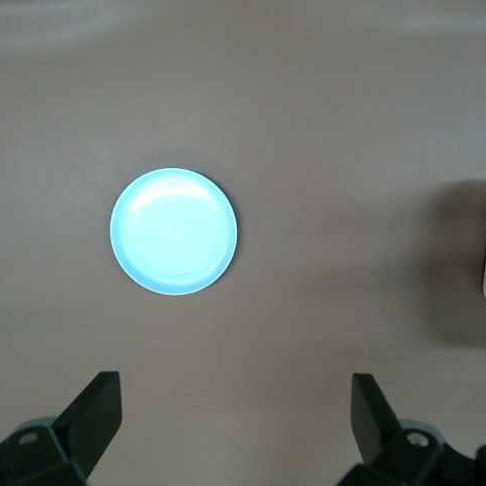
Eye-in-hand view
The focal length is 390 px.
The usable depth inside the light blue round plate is 0.5 inches.
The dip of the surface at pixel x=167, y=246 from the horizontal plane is 1°.
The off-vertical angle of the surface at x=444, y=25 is 90°.
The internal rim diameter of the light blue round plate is 6.8 inches.
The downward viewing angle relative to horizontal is 83°.
